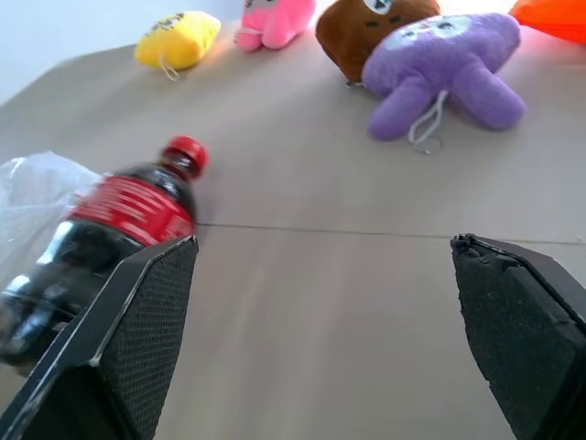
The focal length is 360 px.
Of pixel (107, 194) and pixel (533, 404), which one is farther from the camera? Pixel (107, 194)
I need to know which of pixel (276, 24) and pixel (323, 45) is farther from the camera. Pixel (276, 24)
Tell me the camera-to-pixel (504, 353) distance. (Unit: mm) Roughly 73 mm
